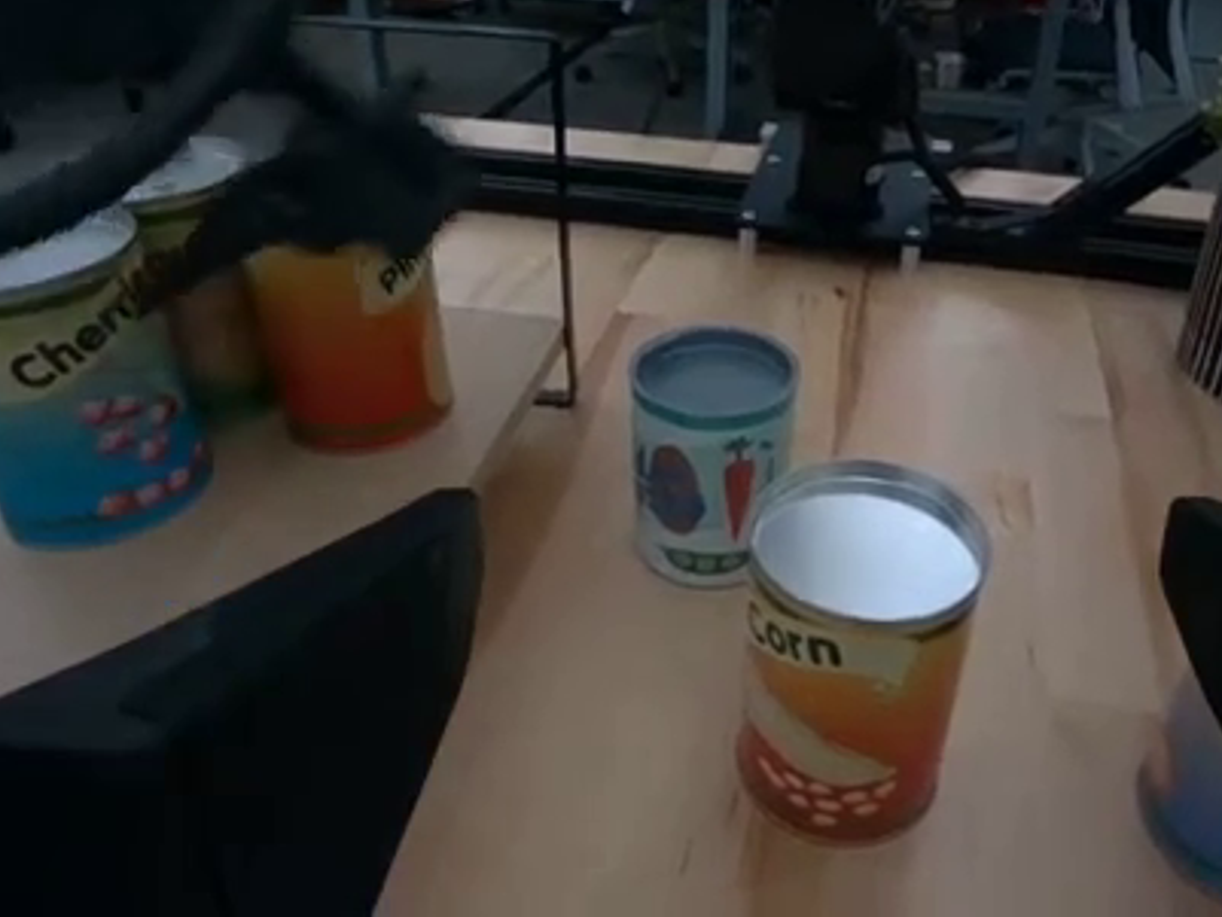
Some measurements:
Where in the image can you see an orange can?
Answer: <348, 324>
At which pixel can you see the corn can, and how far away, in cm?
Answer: <857, 644>, 26.4 centimetres
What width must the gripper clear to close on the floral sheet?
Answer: I'd need a view that shows the floral sheet, and this one doesn't.
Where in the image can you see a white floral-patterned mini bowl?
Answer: I can't tell, because I don't see any white floral-patterned mini bowl.
